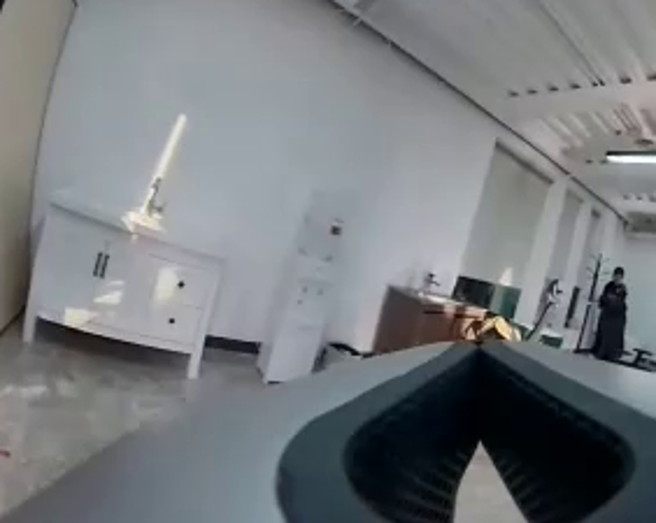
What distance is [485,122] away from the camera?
3.351 m

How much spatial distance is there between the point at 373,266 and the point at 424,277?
1.745ft

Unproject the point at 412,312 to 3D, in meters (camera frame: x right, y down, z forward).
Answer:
(0.659, 0.428, 2.861)

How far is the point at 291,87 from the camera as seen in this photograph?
8.395ft

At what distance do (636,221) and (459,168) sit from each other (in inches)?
121.33

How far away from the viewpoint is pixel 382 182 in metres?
3.045

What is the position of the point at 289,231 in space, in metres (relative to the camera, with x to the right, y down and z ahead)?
(-0.295, -0.226, 2.847)

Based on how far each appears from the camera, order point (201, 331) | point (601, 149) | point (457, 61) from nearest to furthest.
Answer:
point (201, 331)
point (457, 61)
point (601, 149)

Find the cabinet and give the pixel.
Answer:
(124,275)

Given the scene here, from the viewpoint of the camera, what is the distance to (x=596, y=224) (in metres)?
3.852

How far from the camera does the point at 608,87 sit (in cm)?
204.3

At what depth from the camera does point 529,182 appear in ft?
13.201

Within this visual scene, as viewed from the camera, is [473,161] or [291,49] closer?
[291,49]

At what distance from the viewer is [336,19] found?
251.7 centimetres

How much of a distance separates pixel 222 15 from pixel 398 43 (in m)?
1.420

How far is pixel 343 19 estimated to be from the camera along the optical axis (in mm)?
2531

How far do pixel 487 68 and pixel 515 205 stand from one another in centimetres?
197.7

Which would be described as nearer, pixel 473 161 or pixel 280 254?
pixel 280 254
